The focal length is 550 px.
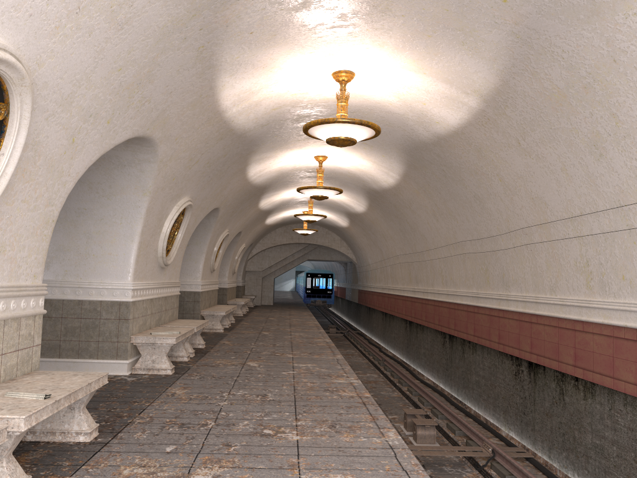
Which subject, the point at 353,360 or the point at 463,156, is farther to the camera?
the point at 353,360

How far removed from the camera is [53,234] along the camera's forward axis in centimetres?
739

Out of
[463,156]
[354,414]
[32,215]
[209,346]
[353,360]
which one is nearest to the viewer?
[32,215]

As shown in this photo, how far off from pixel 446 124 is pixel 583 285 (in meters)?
2.84

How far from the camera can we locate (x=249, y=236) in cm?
2126

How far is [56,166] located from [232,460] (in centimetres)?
272

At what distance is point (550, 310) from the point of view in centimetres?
729

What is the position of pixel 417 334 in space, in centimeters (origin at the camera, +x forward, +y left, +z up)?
(1509, -270, -261)

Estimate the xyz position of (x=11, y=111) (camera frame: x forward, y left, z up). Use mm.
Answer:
(3540, 1970, 820)

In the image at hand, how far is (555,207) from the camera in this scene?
6762 millimetres

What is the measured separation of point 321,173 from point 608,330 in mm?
7043

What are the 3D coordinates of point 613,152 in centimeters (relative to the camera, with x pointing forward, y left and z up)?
(530, -283, 83)

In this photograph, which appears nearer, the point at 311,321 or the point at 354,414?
the point at 354,414

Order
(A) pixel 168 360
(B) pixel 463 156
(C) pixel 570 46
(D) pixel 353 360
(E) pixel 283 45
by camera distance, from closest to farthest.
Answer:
(C) pixel 570 46 < (E) pixel 283 45 < (A) pixel 168 360 < (B) pixel 463 156 < (D) pixel 353 360

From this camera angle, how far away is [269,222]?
22.1 meters

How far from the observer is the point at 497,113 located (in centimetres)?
660

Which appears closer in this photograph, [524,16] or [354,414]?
[524,16]

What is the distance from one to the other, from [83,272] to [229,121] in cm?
285

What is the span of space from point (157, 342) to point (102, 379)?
9.77 ft

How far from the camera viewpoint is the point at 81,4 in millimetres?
3556

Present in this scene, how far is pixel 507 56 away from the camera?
5.50 m

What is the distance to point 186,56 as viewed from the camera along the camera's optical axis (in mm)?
5218

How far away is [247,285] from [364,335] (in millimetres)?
6634
